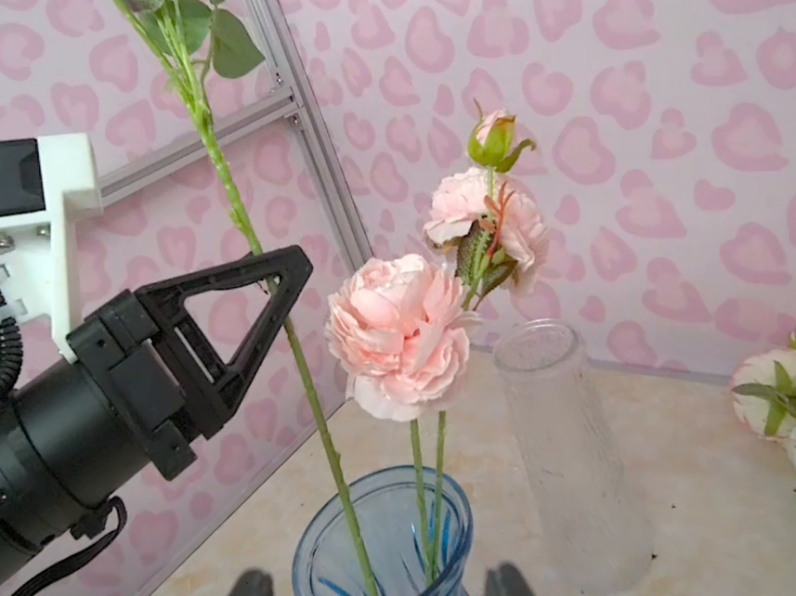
Q: Is the pale pink flower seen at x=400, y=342 narrower than 15 centimeters or not?
A: yes
Q: Would the vase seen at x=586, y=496 need to be nudged right or left to be horizontally centred in the image?
A: left
Q: Tell me whether the pale pink flower needs to go down or up in the image to reach the vase.
A: down
Q: Left or right: which way does the vase travel to reach the pale pink flower in this shot?
A: left
Q: Does the vase span less than 10 centimeters in width?
A: yes
